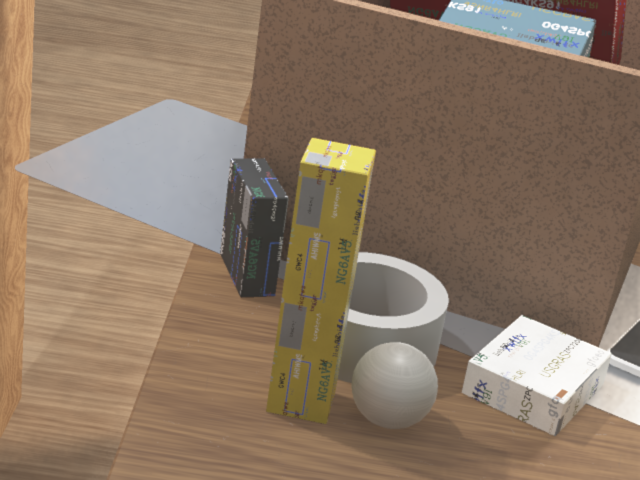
In camera coordinates, the box at pixel (536, 374) has a depth of 897 millimeters.
In camera coordinates, the ball at pixel (394, 385) has a depth of 833 millimeters.
In camera coordinates, the point at (322, 251) has a depth of 804 millimeters.
In camera coordinates, the point at (341, 16) has a depth of 949 millimeters.
In camera coordinates, the point at (302, 218) has a depth of 796 millimeters.
In camera coordinates, the point at (401, 236) has a depth of 1002 millimeters.
